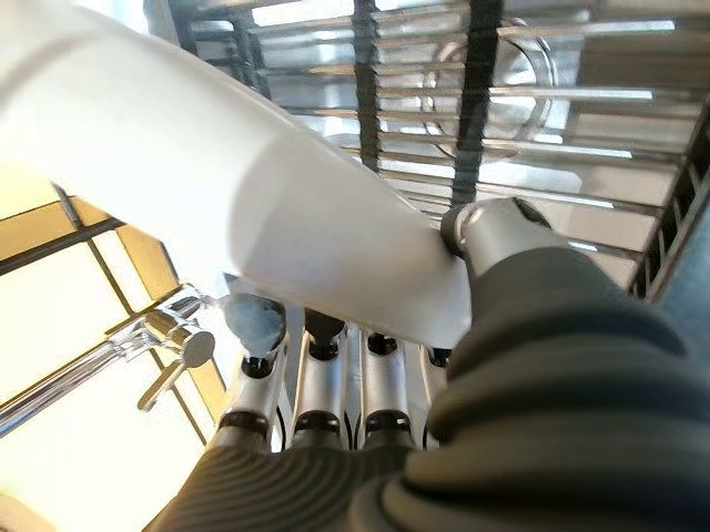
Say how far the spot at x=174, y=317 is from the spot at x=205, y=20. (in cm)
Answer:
25.7
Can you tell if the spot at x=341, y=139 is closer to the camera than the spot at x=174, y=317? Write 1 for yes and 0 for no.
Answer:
1
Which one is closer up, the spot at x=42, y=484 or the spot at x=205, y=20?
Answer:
spot at x=205, y=20
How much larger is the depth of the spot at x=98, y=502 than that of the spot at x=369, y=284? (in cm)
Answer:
39.5
